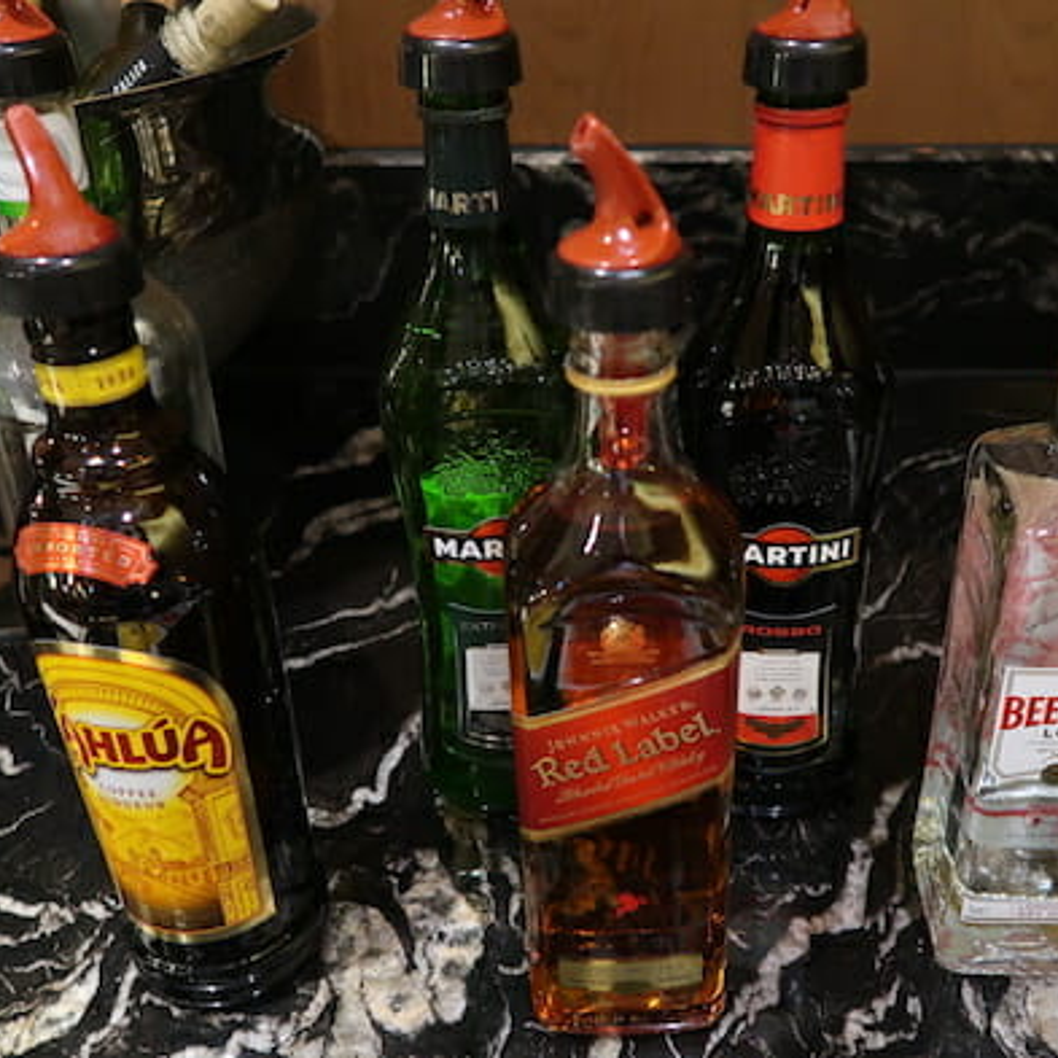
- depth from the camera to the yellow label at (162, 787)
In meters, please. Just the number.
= 0.671
